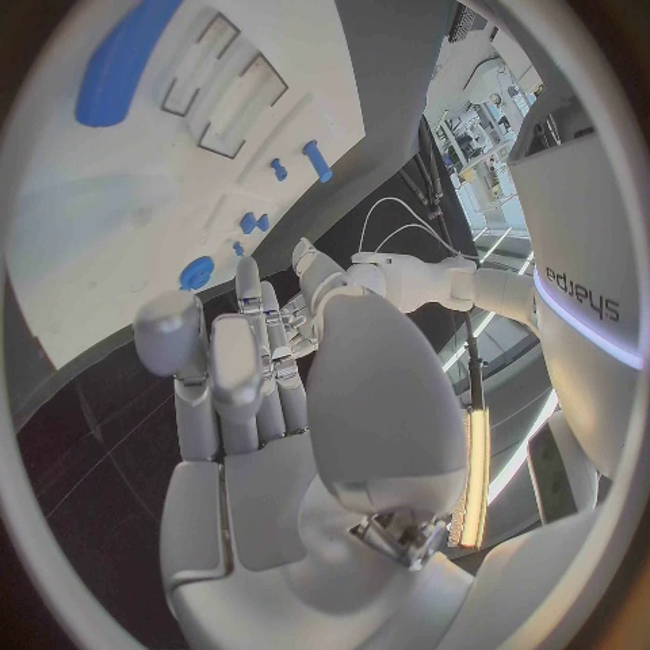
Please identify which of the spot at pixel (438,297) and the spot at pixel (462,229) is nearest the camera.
The spot at pixel (438,297).
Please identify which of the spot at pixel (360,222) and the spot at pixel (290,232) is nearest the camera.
The spot at pixel (290,232).
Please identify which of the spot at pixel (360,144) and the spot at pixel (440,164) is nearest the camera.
The spot at pixel (360,144).
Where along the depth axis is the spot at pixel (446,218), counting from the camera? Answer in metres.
1.067 m.
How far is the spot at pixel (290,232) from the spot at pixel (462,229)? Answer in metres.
1.403 m.
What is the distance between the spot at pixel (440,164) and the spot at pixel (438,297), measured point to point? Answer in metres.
1.261 m.
